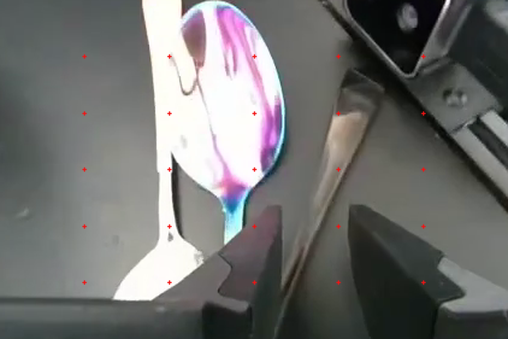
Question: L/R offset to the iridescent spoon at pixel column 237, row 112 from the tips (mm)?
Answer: 24 to the left

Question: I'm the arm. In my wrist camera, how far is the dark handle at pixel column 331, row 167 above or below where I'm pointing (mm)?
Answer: 3 up

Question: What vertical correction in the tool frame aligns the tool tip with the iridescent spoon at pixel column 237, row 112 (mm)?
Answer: 22 up

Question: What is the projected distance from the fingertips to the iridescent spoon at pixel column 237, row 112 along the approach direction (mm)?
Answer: 36

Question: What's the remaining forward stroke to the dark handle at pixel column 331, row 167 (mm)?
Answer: 31

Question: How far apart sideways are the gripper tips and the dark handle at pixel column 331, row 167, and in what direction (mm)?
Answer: 9 to the right

